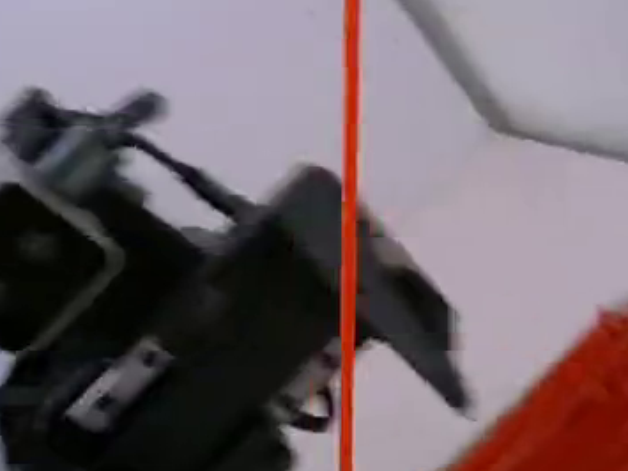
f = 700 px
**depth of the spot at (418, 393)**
I'd say 657 millimetres.

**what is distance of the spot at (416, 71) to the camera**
Close to 905 millimetres.

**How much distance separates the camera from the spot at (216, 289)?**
It's roughly 209 millimetres from the lens.

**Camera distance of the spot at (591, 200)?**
Somewhere near 701 millimetres.

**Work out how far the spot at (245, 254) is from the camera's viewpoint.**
208 millimetres or so.

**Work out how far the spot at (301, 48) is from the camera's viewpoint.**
About 859 millimetres.

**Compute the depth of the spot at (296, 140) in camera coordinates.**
Maybe 881 millimetres.

